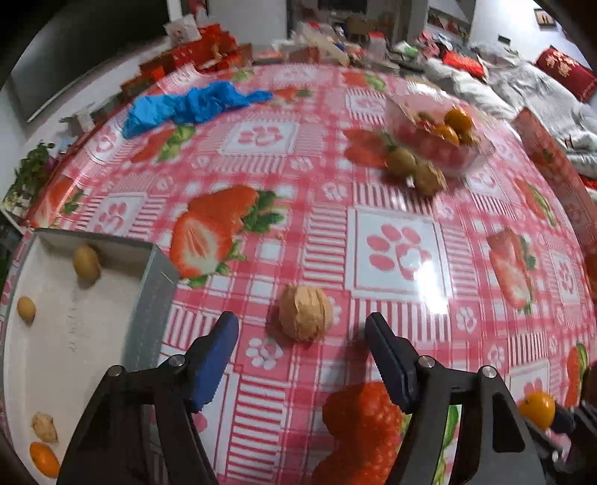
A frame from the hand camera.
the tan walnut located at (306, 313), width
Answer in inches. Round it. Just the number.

1

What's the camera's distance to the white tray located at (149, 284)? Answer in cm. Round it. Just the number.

10

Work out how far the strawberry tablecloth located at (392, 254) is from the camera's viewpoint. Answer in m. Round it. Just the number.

0.15

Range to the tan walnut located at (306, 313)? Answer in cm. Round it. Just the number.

11

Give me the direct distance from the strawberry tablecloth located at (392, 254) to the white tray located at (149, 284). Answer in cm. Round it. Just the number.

15

